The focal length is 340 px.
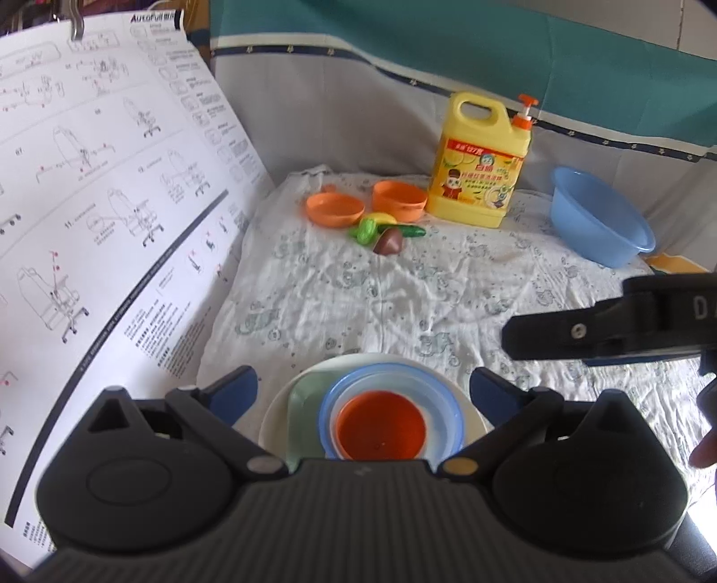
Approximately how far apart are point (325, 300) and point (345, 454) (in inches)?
8.19

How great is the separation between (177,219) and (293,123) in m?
0.37

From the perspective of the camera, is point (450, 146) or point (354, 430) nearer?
point (354, 430)

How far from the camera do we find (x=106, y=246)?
0.28 m

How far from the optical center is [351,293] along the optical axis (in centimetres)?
40.1

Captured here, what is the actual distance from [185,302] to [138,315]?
0.07 meters

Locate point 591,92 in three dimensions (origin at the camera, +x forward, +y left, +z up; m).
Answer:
(0.477, -0.479, 0.407)

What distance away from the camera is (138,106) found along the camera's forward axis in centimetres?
35.4

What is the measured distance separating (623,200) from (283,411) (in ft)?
2.70

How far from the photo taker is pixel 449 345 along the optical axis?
0.36m

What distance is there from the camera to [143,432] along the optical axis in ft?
0.20

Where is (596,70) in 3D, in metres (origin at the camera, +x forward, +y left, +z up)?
(0.443, -0.485, 0.447)

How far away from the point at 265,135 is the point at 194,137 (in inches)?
8.71

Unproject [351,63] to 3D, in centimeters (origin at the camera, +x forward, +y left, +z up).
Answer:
(54.5, 1.9, 43.9)

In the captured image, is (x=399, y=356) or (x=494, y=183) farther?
(x=494, y=183)

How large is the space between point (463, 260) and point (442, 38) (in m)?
0.45

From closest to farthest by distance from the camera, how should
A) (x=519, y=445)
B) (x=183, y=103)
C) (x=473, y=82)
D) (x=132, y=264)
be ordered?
(x=519, y=445) < (x=132, y=264) < (x=183, y=103) < (x=473, y=82)

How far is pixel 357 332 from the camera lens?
0.35m

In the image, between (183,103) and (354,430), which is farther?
(183,103)

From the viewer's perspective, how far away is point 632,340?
0.08m

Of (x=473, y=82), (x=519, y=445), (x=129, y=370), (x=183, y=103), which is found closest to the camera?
(x=519, y=445)

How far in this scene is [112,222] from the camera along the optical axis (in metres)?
0.29

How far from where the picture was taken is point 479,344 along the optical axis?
1.186ft
